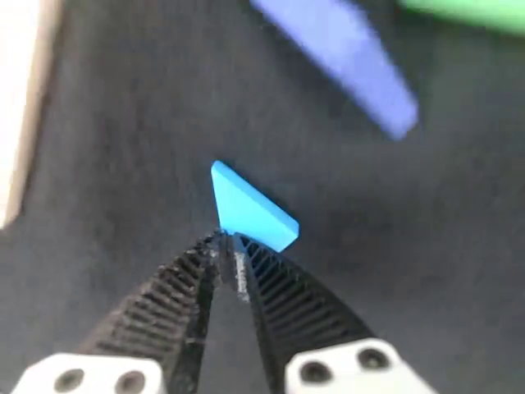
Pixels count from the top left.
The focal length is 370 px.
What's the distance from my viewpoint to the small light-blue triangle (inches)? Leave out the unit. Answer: 5
